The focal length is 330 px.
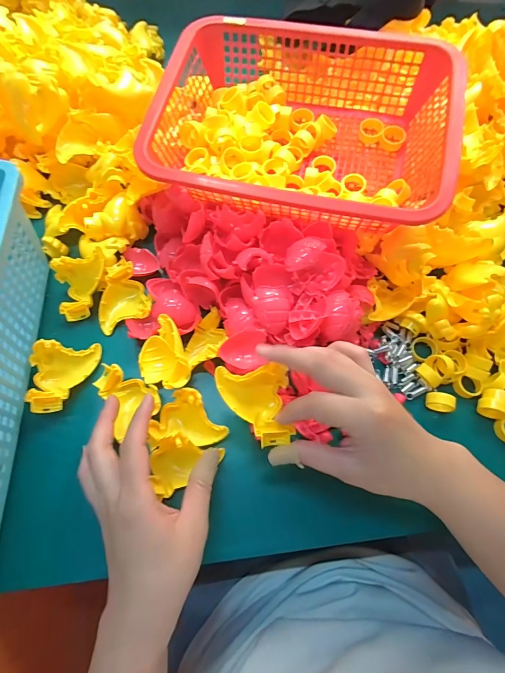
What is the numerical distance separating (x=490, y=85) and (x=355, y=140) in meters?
0.174

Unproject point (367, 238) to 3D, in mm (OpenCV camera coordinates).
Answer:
(130, -111, 379)

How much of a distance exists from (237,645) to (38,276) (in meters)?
0.417

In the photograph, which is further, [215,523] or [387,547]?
[387,547]

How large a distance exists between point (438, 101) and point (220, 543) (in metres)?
0.472

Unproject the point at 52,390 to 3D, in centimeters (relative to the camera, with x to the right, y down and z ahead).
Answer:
(-19.2, 5.2, 32.1)

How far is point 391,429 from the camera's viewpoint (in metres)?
0.218

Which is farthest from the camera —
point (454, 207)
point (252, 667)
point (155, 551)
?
point (454, 207)

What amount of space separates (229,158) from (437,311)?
26.8 centimetres

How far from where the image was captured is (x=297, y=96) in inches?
15.47

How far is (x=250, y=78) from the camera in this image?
1.282 ft

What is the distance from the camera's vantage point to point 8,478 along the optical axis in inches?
11.48

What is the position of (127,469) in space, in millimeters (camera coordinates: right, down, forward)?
(-92, 98, 245)

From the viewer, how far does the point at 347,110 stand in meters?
0.393

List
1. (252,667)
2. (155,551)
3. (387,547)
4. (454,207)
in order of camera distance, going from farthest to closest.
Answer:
1. (387,547)
2. (454,207)
3. (252,667)
4. (155,551)

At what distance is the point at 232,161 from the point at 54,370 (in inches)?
11.04

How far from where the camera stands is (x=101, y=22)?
491 mm

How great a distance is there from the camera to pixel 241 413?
0.268m

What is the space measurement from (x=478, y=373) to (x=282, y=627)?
31.0 centimetres

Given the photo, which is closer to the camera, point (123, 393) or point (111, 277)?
point (123, 393)

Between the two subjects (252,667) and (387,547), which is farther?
(387,547)

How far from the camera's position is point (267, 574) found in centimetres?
39.5

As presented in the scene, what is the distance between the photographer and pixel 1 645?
282mm
